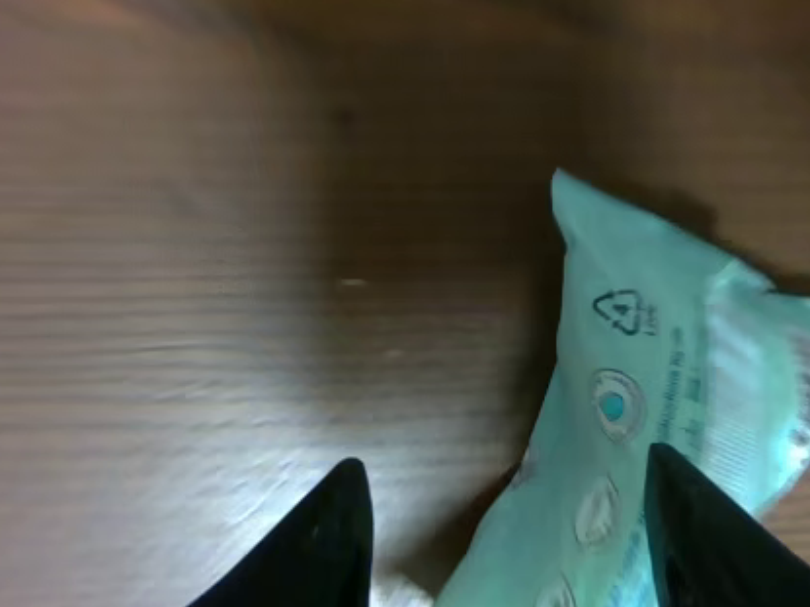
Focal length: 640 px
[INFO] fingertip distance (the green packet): 0.045 m
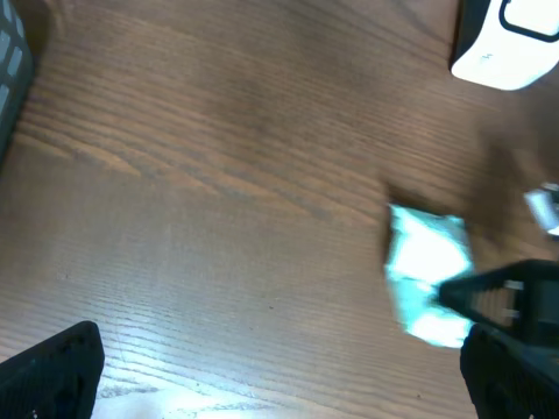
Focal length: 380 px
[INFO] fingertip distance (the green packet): 0.282 m
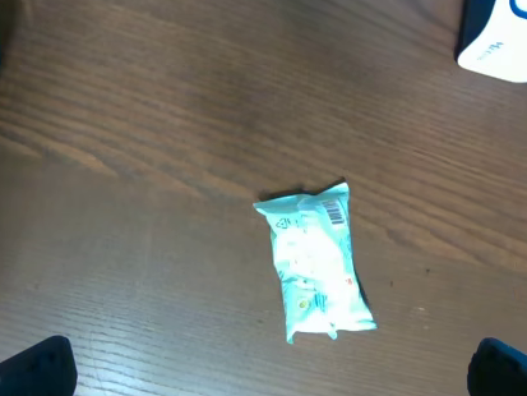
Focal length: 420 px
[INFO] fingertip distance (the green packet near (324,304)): 0.245 m
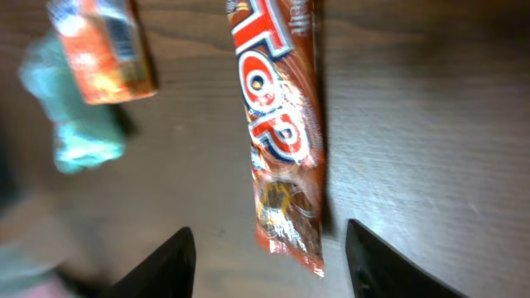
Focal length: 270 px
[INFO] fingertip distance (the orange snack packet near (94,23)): 0.174 m
